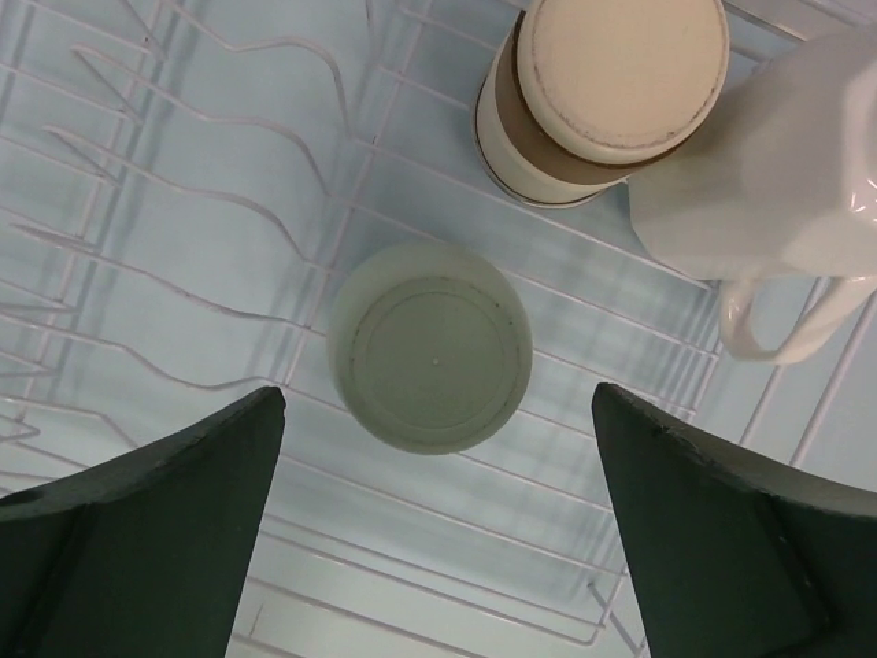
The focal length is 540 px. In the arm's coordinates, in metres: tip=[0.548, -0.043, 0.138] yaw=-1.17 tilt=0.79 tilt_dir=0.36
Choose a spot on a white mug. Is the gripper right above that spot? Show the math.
White mug: pixel (769, 195)
Where the gripper would land: (436, 397)
Gap right in the picture: about 0.103 m
Gap up in the picture: about 0.057 m
Picture right, in the arm's axes = (cos(yaw), sin(yaw)) = (cos(-1.17), sin(-1.17)) = (0.390, -0.921)
Picture up, in the arm's axes = (-sin(yaw), cos(yaw)) = (0.921, 0.390)
Move = gap right * picture right + gap up * picture up = 0.103 * (0.390, -0.921) + 0.057 * (0.921, 0.390) = (0.093, -0.073) m
New position = tip + move = (0.548, -0.043) + (0.093, -0.073) = (0.641, -0.116) m
Distance to move = sqrt(0.093^2 + (-0.073)^2) = 0.118 m
Lined up (within 0.02 m)? 0.118 >= 0.02, so no
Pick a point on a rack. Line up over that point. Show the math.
Rack: pixel (193, 199)
Where the gripper would land: (436, 397)
Gap right in the picture: about -0.114 m
Gap up in the picture: about 0.073 m
Picture right, in the arm's axes = (cos(yaw), sin(yaw)) = (cos(-1.17), sin(-1.17)) = (0.390, -0.921)
Picture up, in the arm's axes = (-sin(yaw), cos(yaw)) = (0.921, 0.390)
Move = gap right * picture right + gap up * picture up = -0.114 * (0.390, -0.921) + 0.073 * (0.921, 0.390) = (0.023, 0.133) m
New position = tip + move = (0.548, -0.043) + (0.023, 0.133) = (0.571, 0.090) m
Distance to move = sqrt(0.023^2 + 0.133^2) = 0.135 m
Already lined up (within 0.02 m)? 0.135 >= 0.02, so no
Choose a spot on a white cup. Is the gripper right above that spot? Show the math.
White cup: pixel (598, 85)
Where the gripper would land: (436, 397)
Gap right in the picture: about 0.050 m
Gap up in the picture: about 0.090 m
Picture right, in the arm's axes = (cos(yaw), sin(yaw)) = (cos(-1.17), sin(-1.17)) = (0.390, -0.921)
Picture up, in the arm's axes = (-sin(yaw), cos(yaw)) = (0.921, 0.390)
Move = gap right * picture right + gap up * picture up = 0.050 * (0.390, -0.921) + 0.090 * (0.921, 0.390) = (0.102, -0.011) m
New position = tip + move = (0.548, -0.043) + (0.102, -0.011) = (0.650, -0.054) m
Distance to move = sqrt(0.102^2 + (-0.011)^2) = 0.103 m
Lined up (within 0.02 m)? 0.103 >= 0.02, so no
